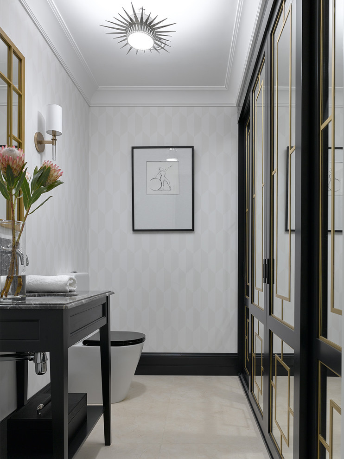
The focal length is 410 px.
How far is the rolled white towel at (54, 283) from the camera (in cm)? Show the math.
Endpoints: (26, 283), (76, 283)
Physical size ~ 21.6 cm
Size in pixels = 76 - 26 = 50 px
Depth = focal length * physical size / size in pixels = 410 * 21.6 / 50 = 177.1 cm
